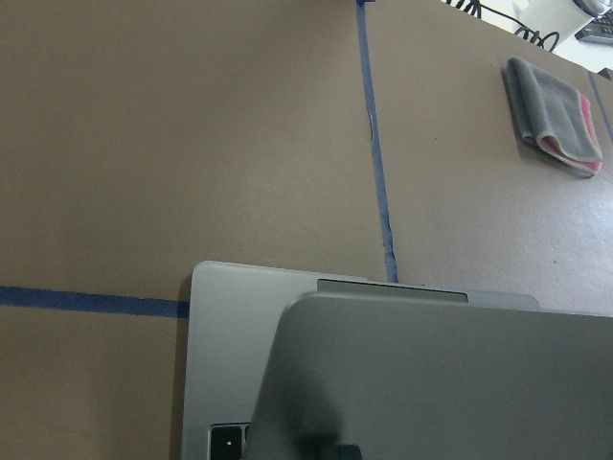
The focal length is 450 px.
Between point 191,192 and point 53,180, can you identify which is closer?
point 53,180

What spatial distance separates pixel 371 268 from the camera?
33.9 centimetres

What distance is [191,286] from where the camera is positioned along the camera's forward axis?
272 millimetres

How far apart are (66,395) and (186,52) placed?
250mm

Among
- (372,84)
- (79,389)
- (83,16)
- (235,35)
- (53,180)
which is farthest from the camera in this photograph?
(372,84)

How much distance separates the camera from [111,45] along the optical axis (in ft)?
1.026

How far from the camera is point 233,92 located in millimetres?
345

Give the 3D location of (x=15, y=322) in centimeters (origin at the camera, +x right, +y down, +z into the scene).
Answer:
(-14.9, 4.6, 22.6)

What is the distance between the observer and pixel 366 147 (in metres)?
0.387

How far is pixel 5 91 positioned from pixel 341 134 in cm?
24.0

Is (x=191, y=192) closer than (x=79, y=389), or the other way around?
(x=79, y=389)

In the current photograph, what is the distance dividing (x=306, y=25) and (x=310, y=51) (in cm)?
3.1

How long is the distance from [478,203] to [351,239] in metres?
0.158

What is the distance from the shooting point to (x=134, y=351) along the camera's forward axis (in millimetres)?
246

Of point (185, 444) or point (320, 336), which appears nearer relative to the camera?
point (320, 336)

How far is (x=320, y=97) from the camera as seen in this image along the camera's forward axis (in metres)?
0.386

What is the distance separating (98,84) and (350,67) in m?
0.224

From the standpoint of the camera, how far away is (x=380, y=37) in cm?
45.7

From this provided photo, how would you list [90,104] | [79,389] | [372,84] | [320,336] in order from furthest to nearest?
[372,84], [90,104], [79,389], [320,336]

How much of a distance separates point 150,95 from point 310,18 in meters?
0.188

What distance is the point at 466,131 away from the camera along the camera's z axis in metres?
0.461

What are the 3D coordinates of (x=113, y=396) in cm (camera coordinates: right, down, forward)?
(-10.1, 8.6, 23.3)

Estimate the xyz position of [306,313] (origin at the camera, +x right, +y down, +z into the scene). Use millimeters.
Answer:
(0, 29, 158)
